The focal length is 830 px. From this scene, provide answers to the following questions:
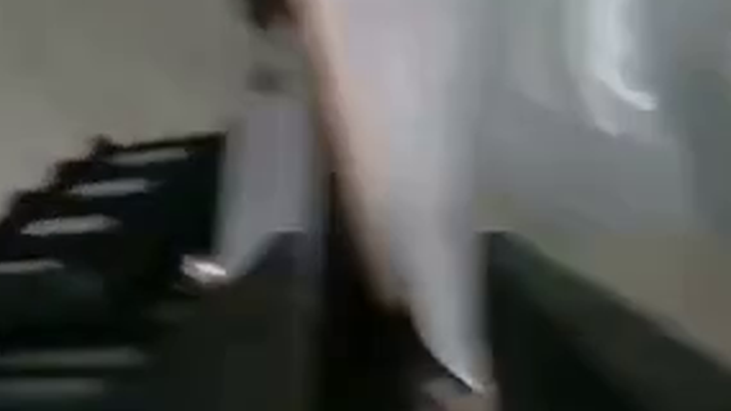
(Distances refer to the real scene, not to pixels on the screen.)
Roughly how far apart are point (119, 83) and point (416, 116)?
108.4 cm

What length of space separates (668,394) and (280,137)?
0.194 m

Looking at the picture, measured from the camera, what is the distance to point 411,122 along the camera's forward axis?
266 mm

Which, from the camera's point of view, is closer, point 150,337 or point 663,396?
point 663,396

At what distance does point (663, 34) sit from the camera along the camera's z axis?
9.26 inches

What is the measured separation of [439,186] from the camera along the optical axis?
0.271 metres

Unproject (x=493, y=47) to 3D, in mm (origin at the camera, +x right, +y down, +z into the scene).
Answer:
(38, -47, 250)

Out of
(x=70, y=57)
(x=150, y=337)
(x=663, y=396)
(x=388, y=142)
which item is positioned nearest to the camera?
(x=663, y=396)

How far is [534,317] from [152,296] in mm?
290

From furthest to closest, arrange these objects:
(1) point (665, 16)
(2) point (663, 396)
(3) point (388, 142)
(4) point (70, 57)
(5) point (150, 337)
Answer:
(4) point (70, 57) > (5) point (150, 337) > (3) point (388, 142) > (1) point (665, 16) > (2) point (663, 396)

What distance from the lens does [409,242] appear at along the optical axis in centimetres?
26.0

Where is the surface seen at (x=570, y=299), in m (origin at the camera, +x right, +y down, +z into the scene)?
(0.020, 0.009, 0.087)

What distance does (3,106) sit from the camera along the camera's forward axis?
134.3cm

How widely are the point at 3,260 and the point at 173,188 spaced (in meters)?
0.087

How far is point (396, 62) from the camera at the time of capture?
0.259 metres

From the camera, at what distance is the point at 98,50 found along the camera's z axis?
1242 millimetres

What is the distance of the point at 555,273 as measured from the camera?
3.69 inches

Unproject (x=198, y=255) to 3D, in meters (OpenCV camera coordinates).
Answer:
(-0.073, 0.021, 0.363)

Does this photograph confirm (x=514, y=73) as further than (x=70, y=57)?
No

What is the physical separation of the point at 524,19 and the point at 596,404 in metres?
0.189

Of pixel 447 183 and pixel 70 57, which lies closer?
pixel 447 183

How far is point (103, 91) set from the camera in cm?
127.3

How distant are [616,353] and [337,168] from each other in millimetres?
202
